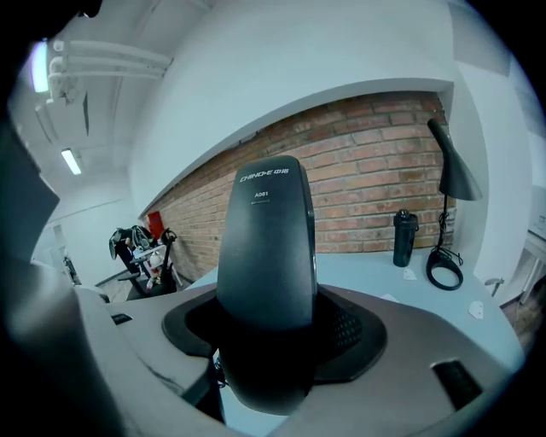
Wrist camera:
What's the depth to the point at (191,195)?
About 41.9 in.
what depth is the point at (348,162) at
About 18.3 in.
Say whether the point at (352,265) is located less than 46 in from the camera that shot this.
Yep.
How far away from the viewer does the point at (167,288) sit?
About 44.6 in.
I'm wondering how far the point at (380,283) is from the point at (352,265).
About 5.8 in.
